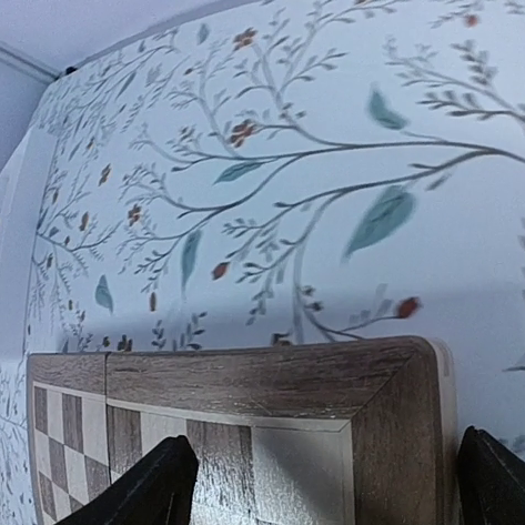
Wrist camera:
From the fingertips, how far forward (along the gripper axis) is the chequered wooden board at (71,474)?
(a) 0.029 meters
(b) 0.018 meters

a

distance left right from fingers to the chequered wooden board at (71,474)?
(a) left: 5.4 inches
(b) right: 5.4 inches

a

